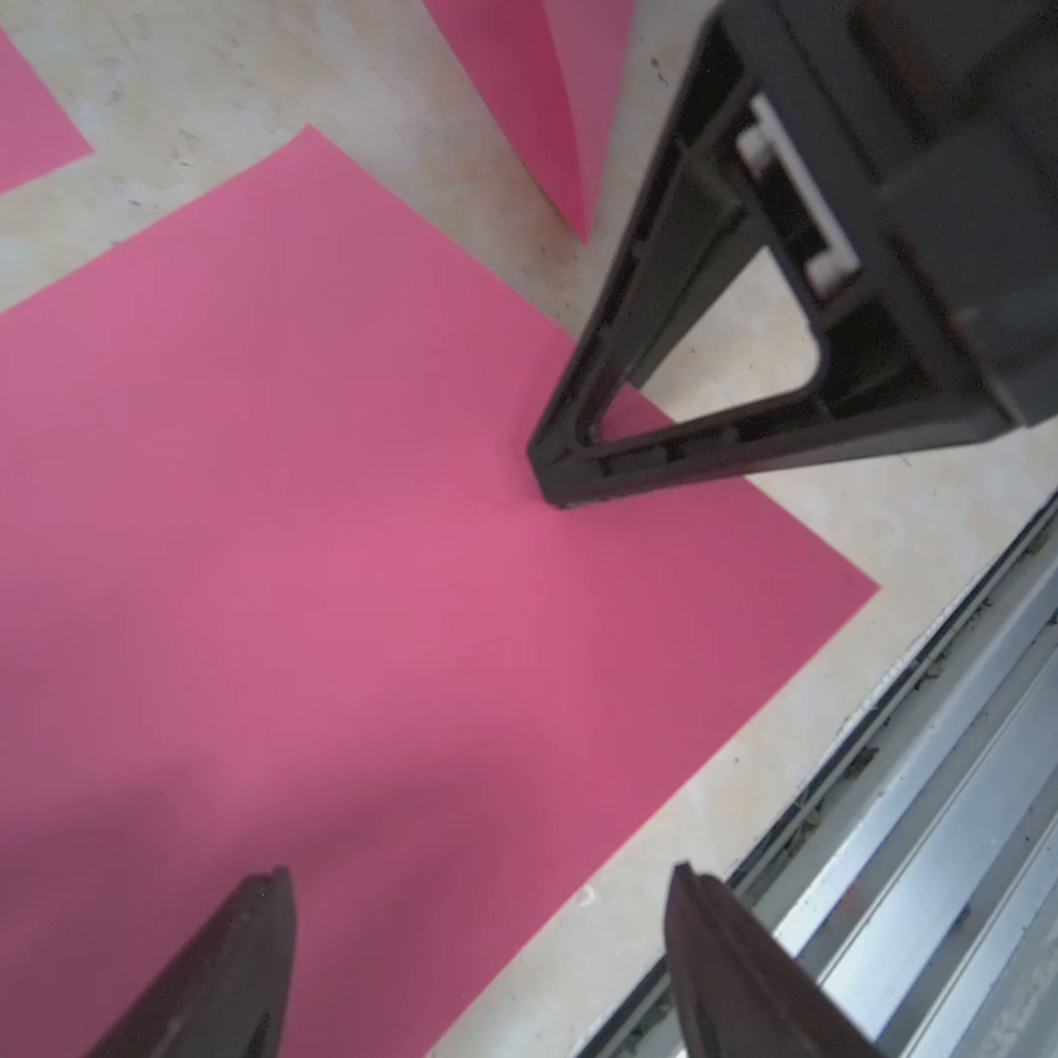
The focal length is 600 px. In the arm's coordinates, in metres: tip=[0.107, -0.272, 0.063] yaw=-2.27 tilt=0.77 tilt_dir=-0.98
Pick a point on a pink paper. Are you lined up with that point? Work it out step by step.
Pink paper: pixel (157, 609)
Going straight down, the gripper lands at: (402, 826)
Gap right in the image: about -0.058 m
Gap up in the image: about 0.045 m
Image right, in the arm's axes = (cos(yaw), sin(yaw)) = (cos(-2.27), sin(-2.27)) = (-0.644, -0.765)
Image up, in the arm's axes = (-sin(yaw), cos(yaw)) = (0.765, -0.644)
Move = gap right * image right + gap up * image up = -0.058 * (-0.644, -0.765) + 0.045 * (0.765, -0.644) = (0.072, 0.015) m
Target = tip + move = (0.107, -0.272) + (0.072, 0.015) = (0.179, -0.257) m
Distance to move = sqrt(0.072^2 + 0.015^2) = 0.074 m
Lined up (within 0.02 m)? 0.074 >= 0.02, so no
